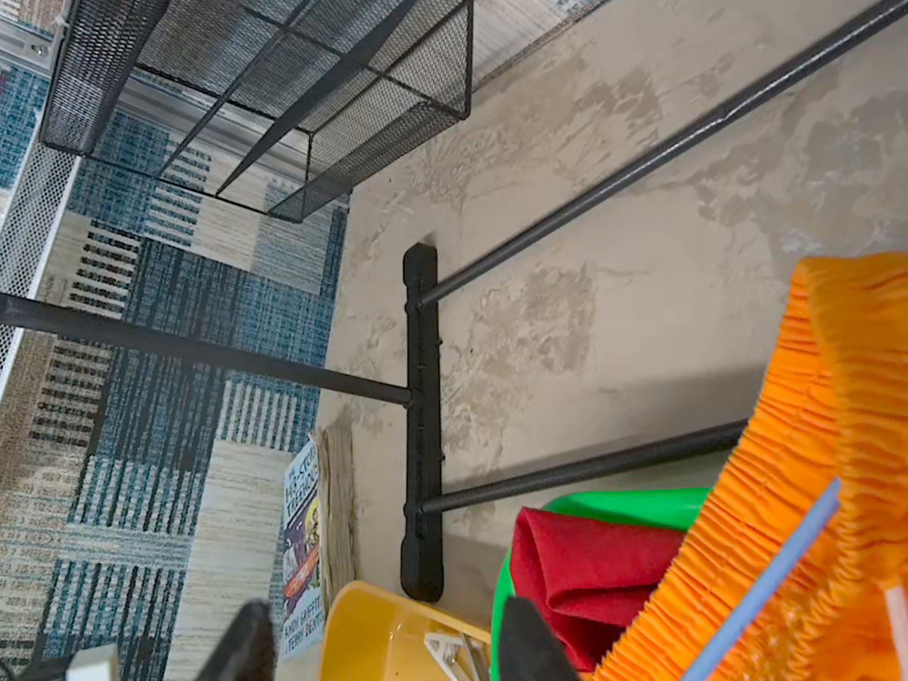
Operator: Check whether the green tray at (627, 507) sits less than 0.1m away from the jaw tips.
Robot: no
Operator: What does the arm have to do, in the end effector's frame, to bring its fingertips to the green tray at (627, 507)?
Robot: right: 0.120m, then down: 0.149m, then forward: 0.173m
